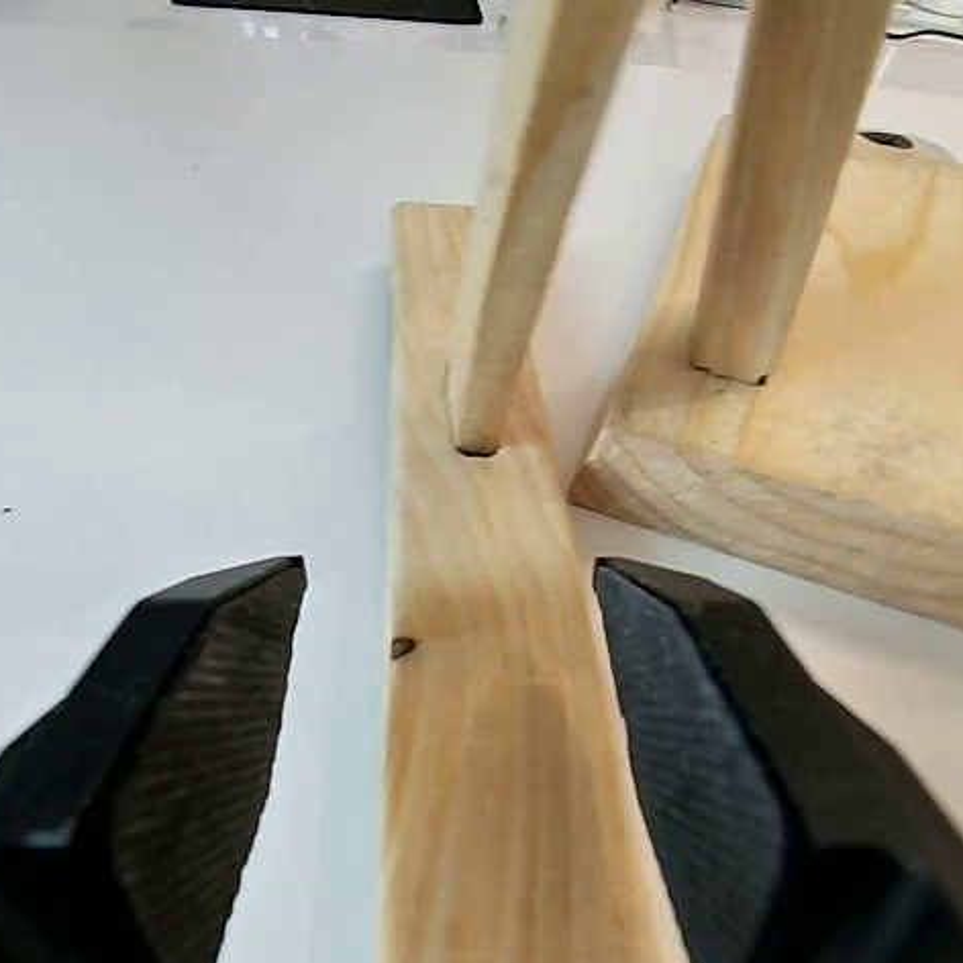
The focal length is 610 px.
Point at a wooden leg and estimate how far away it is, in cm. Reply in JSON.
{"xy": [811, 49], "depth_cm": 9.6}
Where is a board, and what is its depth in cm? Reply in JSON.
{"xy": [902, 464], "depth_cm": 13.2}
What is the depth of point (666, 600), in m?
0.074
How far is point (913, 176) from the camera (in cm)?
24.1
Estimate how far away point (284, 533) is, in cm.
13.9
